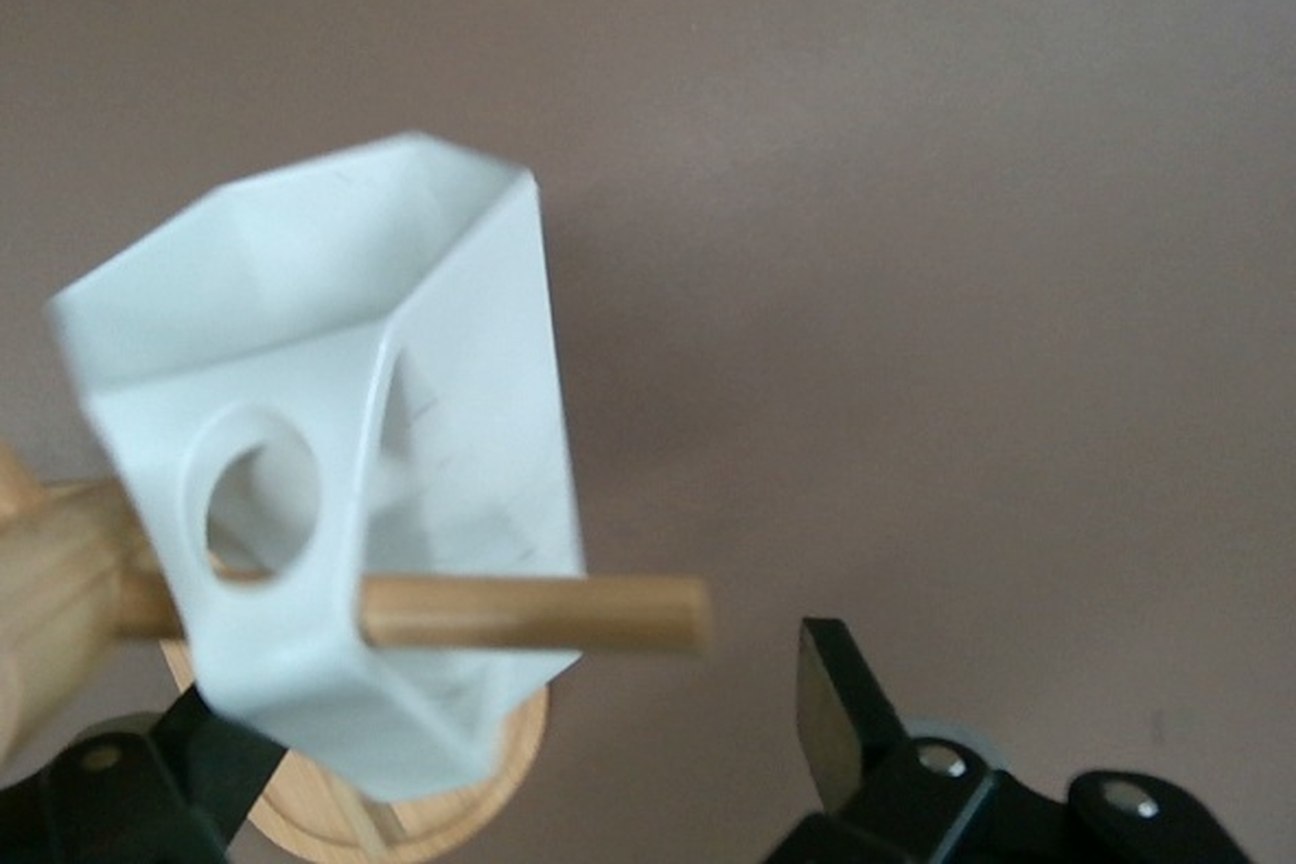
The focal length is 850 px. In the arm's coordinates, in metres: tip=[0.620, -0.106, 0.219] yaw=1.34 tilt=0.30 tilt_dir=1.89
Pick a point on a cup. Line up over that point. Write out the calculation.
Cup: pixel (476, 471)
Spot straight below the gripper: (549, 669)
Error right in the image ≈ -0.017 m
Error up in the image ≈ 0.041 m
Image right, in the arm's axes = (cos(yaw), sin(yaw)) = (cos(1.34), sin(1.34)) = (0.229, 0.973)
Image up, in the arm's axes = (-sin(yaw), cos(yaw)) = (-0.973, 0.229)
Move = error right * image right + error up * image up = -0.017 * (0.229, 0.973) + 0.041 * (-0.973, 0.229) = (-0.044, -0.007) m
Target = tip + move = (0.620, -0.106) + (-0.044, -0.007) = (0.576, -0.113) m
Length of the move = sqrt((-0.044)^2 + (-0.007)^2) = 0.045 m
Lined up to begin with (within 0.02 m)? 0.045 >= 0.02, so no
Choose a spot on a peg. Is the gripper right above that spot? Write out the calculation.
Peg: pixel (552, 613)
Spot straight below the gripper: (549, 669)
Error right in the image ≈ -0.011 m
Error up in the image ≈ 0.026 m
Image right, in the arm's axes = (cos(yaw), sin(yaw)) = (cos(1.34), sin(1.34)) = (0.229, 0.973)
Image up, in the arm's axes = (-sin(yaw), cos(yaw)) = (-0.973, 0.229)
Move = error right * image right + error up * image up = -0.011 * (0.229, 0.973) + 0.026 * (-0.973, 0.229) = (-0.028, -0.005) m
Target = tip + move = (0.620, -0.106) + (-0.028, -0.005) = (0.592, -0.111) m
Length of the move = sqrt((-0.028)^2 + (-0.005)^2) = 0.028 m
Lined up (within 0.02 m)? 0.028 >= 0.02, so no
